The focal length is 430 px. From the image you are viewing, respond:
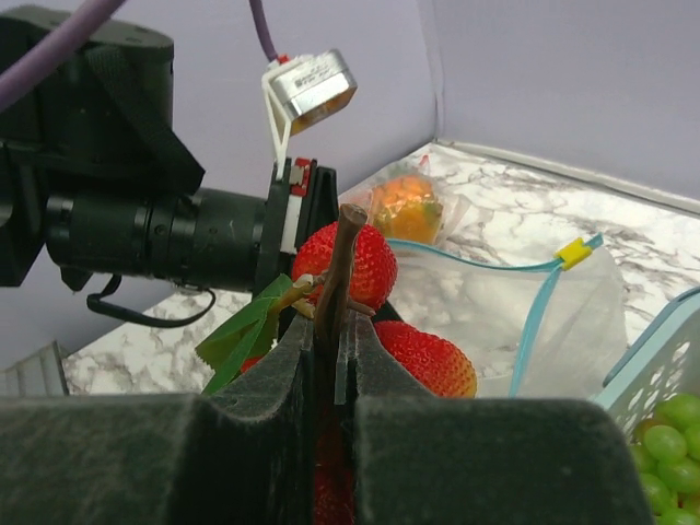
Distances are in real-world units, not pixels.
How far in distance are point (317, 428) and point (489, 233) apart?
512 millimetres

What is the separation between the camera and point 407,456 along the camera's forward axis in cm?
3.4

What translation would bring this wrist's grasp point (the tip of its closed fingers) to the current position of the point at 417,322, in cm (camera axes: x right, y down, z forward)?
(8.1, 4.7, 33.8)

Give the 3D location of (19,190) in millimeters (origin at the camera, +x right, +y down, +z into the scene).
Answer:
(-152, -34, 194)

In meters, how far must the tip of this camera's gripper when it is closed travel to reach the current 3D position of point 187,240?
0.108

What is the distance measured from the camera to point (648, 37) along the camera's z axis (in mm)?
499

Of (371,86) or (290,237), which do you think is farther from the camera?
(371,86)

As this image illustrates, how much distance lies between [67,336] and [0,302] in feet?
0.309

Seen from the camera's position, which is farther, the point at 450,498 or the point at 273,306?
the point at 273,306

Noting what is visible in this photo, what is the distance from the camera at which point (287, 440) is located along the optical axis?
72 millimetres

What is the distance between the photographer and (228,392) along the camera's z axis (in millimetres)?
80

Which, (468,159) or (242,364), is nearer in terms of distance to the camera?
(242,364)

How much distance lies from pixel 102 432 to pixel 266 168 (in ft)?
2.226

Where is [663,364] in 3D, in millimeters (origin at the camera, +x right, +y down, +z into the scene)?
(167, 54, 228)

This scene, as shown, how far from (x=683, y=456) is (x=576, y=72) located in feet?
1.749

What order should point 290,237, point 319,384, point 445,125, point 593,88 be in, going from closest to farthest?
point 319,384 → point 290,237 → point 593,88 → point 445,125

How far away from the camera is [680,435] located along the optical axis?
8.83 inches

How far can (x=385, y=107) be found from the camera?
770mm

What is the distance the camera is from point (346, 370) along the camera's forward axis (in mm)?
97

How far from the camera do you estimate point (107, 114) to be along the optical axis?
18.3cm

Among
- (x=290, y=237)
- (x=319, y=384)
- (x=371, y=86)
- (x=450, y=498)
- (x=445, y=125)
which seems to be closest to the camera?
(x=450, y=498)

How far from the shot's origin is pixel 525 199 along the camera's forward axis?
24.58 inches

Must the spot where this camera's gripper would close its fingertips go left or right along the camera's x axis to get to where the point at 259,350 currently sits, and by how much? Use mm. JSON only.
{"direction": "left", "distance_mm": 23}

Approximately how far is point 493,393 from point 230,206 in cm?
30.1

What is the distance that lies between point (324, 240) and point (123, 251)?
120 mm

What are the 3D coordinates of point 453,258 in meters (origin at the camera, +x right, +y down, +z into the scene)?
(0.131, -0.008, 0.556)

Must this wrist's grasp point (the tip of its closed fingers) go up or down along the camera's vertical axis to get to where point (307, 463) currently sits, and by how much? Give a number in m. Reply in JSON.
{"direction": "down", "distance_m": 0.032}
